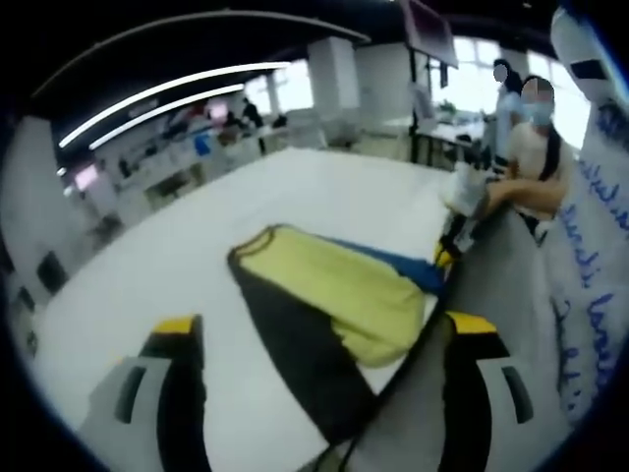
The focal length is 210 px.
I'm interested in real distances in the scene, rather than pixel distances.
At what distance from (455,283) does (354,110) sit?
385.1cm

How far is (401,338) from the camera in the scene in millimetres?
257

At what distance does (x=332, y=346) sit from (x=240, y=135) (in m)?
2.798

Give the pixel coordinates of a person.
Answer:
(536,147)

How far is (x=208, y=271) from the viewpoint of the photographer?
0.445 metres

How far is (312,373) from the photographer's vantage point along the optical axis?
240 millimetres

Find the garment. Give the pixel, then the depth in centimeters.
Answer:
[334,305], 31.6 centimeters

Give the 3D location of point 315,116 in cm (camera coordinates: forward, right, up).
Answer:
(279.9, -8.6, 169.6)

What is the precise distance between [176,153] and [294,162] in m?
1.783

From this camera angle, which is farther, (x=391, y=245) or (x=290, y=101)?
(x=290, y=101)

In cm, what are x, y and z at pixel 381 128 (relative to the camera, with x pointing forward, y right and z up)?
(442.7, 143.1, 242.8)

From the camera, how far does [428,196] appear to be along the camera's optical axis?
60.4 cm

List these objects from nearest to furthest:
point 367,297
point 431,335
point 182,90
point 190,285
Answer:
point 431,335 < point 367,297 < point 190,285 < point 182,90

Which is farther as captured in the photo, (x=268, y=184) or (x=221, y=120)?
(x=221, y=120)

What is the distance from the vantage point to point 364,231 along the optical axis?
500 millimetres

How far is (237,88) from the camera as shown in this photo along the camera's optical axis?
444.1 cm

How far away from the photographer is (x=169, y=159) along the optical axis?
70.59 inches

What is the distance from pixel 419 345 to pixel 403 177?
2.095 ft

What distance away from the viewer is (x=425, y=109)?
862 millimetres
